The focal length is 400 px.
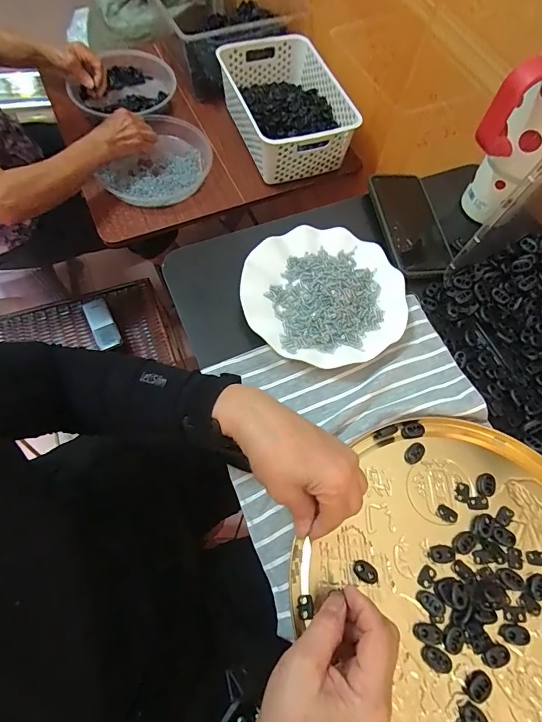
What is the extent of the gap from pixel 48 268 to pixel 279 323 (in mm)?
823

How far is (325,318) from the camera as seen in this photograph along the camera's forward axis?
44.2cm

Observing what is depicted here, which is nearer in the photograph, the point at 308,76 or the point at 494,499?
the point at 494,499

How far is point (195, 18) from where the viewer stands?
1.224 meters

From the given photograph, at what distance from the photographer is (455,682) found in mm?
325

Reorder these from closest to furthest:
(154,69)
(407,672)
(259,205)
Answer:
(407,672) < (259,205) < (154,69)

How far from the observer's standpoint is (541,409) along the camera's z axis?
1.367ft

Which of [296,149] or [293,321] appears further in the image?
[296,149]

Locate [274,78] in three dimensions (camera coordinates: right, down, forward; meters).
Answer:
(0.007, -0.660, 0.942)

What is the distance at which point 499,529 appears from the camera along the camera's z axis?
0.372m

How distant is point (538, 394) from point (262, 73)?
2.958 ft

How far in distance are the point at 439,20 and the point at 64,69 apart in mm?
757

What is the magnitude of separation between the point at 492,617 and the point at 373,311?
1.000 ft

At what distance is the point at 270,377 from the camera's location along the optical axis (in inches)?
16.98

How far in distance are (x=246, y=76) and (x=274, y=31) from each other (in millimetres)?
110

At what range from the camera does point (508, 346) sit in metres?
0.455

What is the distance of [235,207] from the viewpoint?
0.836m

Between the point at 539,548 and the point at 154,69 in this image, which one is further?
the point at 154,69

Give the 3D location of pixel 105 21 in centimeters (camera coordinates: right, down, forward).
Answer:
(-48.3, -99.1, 117.7)

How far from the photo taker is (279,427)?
30.8 centimetres

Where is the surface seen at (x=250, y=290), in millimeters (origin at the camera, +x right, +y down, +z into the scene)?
(-23, -81, 459)

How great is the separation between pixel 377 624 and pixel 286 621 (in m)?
0.093

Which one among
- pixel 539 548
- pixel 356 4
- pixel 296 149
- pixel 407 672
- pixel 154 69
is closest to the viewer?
pixel 407 672
